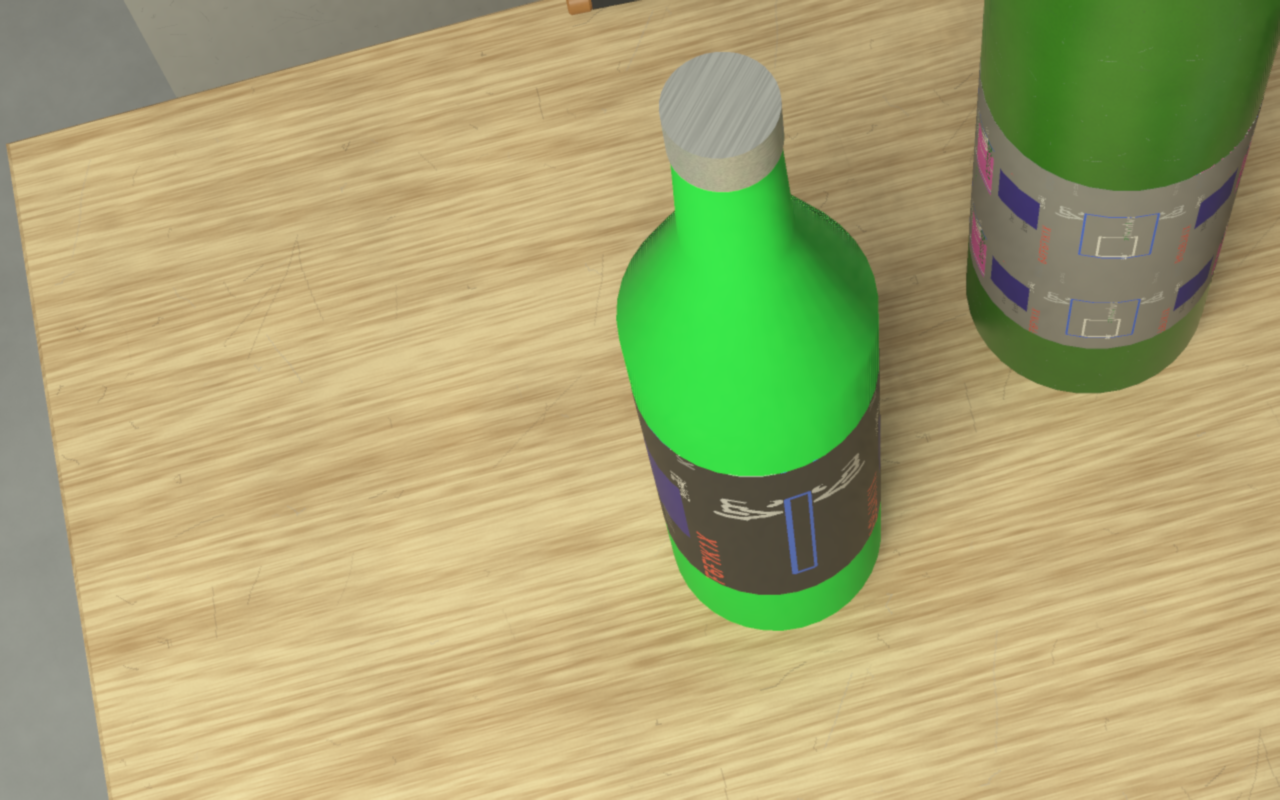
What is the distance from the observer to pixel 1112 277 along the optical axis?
0.764 meters

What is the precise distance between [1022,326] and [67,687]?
3.462 ft

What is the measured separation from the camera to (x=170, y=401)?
34.93 inches

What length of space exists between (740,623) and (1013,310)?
14.6cm

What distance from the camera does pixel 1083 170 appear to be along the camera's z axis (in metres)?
0.704

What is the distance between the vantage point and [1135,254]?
29.49 inches

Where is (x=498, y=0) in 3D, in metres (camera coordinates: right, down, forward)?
(-0.090, -0.254, 1.482)

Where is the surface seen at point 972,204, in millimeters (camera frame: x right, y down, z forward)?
(115, -68, 805)

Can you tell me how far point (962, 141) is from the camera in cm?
89.8

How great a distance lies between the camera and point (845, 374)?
0.657 metres

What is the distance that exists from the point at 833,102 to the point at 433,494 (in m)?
0.220

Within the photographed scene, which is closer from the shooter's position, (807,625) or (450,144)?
(807,625)

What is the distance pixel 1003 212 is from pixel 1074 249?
0.027 meters

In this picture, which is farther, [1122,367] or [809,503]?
[1122,367]

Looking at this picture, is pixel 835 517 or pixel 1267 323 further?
pixel 1267 323

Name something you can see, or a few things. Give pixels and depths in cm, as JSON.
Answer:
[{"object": "bottle", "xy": [754, 363], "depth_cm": 64.0}]

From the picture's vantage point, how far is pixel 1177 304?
79.9 cm

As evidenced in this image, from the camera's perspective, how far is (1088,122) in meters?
0.678
